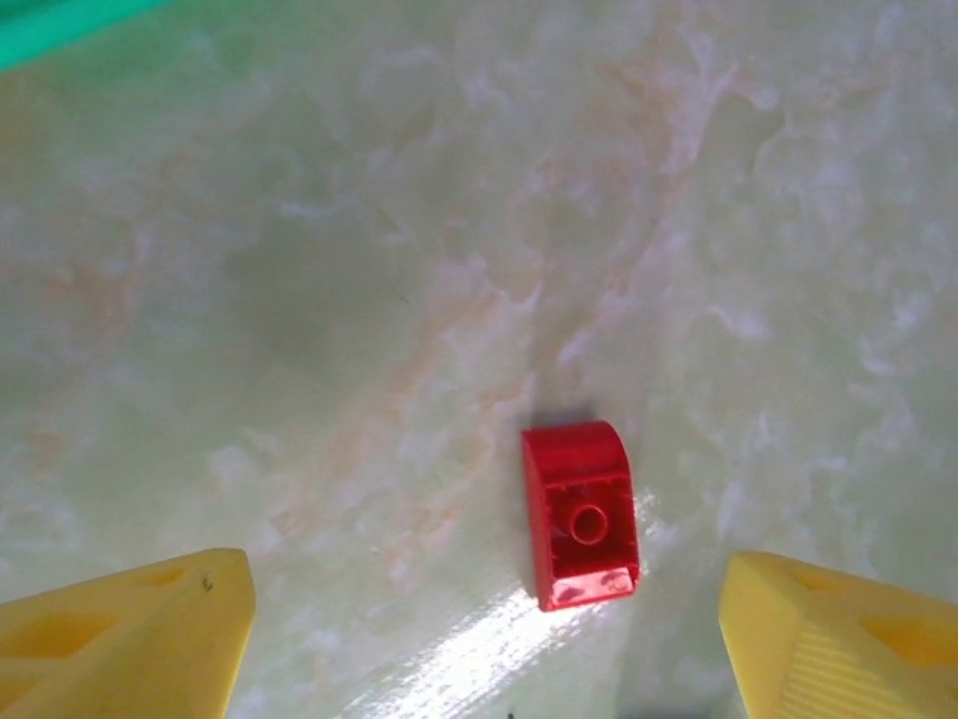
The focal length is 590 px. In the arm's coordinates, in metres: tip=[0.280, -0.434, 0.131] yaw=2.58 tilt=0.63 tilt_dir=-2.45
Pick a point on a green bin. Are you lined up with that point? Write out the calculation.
Green bin: pixel (59, 24)
Spot straight below the gripper: (416, 469)
Offset right in the image ≈ -0.103 m
Offset up in the image ≈ 0.124 m
Image right, in the arm's axes = (cos(yaw), sin(yaw)) = (cos(2.58), sin(2.58)) = (-0.846, 0.533)
Image up, in the arm's axes = (-sin(yaw), cos(yaw)) = (-0.533, -0.846)
Move = offset right × image right + offset up × image up = -0.103 × (-0.846, 0.533) + 0.124 × (-0.533, -0.846) = (0.021, -0.160) m
New position = tip + move = (0.280, -0.434) + (0.021, -0.160) = (0.301, -0.594) m
Distance to move = √(0.021² + (-0.160)²) = 0.161 m
Lined up (within 0.02 m)? 0.161 ≥ 0.02, so no
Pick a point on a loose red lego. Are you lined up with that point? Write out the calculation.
Loose red lego: pixel (581, 514)
Spot straight below the gripper: (416, 469)
Offset right in the image ≈ 0.052 m
Offset up in the image ≈ -0.013 m
Image right, in the arm's axes = (cos(yaw), sin(yaw)) = (cos(2.58), sin(2.58)) = (-0.846, 0.533)
Image up, in the arm's axes = (-sin(yaw), cos(yaw)) = (-0.533, -0.846)
Move = offset right × image right + offset up × image up = 0.052 × (-0.846, 0.533) + (-0.013) × (-0.533, -0.846) = (-0.037, 0.039) m
New position = tip + move = (0.280, -0.434) + (-0.037, 0.039) = (0.243, -0.395) m
Distance to move = √((-0.037)² + 0.039²) = 0.054 m
Lined up (within 0.02 m)? 0.054 ≥ 0.02, so no
